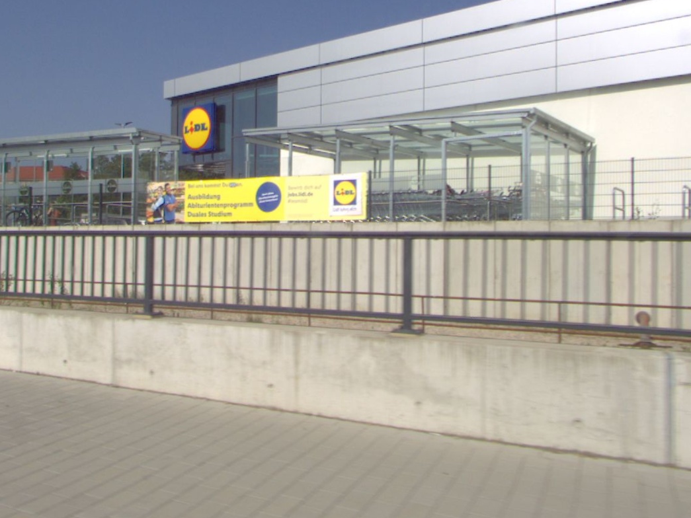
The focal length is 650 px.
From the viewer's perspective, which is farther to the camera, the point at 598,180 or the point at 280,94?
the point at 280,94

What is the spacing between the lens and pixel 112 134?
1723 cm

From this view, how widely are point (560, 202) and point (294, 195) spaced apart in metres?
8.58

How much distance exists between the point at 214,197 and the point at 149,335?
10459 millimetres

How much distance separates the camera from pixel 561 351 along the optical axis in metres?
9.87

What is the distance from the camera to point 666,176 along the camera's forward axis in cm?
1809

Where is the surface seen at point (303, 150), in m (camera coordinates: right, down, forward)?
(-1.46, -3.53, 21.93)

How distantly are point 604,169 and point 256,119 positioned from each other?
13.3m

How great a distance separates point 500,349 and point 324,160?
603 inches

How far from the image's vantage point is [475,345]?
10.6 metres

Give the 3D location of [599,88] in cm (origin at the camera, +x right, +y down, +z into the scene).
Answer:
(698, -459, 1880)

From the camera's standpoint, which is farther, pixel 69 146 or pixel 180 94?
pixel 180 94

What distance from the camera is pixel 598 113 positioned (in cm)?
1896

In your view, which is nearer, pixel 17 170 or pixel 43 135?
pixel 43 135

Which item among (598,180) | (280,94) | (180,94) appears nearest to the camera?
(598,180)

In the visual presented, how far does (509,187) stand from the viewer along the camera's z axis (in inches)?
802

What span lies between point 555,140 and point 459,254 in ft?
16.4

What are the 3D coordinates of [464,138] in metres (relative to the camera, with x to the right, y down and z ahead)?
(3.37, -3.37, 19.16)

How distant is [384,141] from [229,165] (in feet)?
28.9

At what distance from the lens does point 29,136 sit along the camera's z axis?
17992 mm

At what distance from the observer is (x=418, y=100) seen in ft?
71.4

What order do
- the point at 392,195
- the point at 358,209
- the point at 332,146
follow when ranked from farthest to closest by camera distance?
1. the point at 332,146
2. the point at 392,195
3. the point at 358,209

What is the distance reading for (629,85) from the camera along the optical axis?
60.8ft
